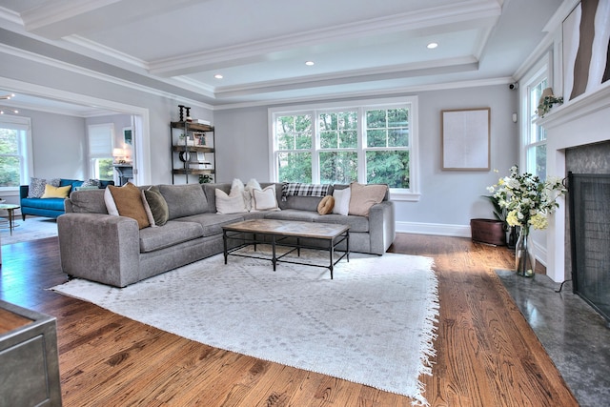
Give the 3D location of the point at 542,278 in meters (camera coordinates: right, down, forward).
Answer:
(2.12, 0.67, 3.03)

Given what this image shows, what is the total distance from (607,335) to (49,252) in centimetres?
564

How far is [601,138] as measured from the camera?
2166 millimetres

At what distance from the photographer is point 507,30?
318 cm

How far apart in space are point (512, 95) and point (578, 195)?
111 inches

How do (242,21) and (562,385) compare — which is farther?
(242,21)

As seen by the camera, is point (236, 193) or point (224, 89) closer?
point (236, 193)

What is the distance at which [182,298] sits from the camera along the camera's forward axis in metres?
2.74

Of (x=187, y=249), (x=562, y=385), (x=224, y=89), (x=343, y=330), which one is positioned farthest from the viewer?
(x=224, y=89)

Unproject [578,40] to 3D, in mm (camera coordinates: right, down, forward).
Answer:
(2003, -1195, 2498)

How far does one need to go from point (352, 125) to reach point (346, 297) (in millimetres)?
3848

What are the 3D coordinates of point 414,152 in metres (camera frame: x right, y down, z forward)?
(1.76, -0.83, 5.48)

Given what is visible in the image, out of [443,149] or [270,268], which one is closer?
[270,268]

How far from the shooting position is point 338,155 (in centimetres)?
604

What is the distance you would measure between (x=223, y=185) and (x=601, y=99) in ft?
14.2

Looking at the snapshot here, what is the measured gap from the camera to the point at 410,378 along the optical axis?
1.68 meters

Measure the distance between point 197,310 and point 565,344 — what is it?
235cm

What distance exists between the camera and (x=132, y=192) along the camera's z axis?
3.59 metres

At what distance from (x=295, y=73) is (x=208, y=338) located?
13.5 ft

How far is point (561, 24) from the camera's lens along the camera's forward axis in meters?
2.88

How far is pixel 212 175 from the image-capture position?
6918mm

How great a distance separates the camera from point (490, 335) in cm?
212

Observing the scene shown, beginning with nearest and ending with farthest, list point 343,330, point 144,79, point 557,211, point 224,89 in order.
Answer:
point 343,330
point 557,211
point 144,79
point 224,89
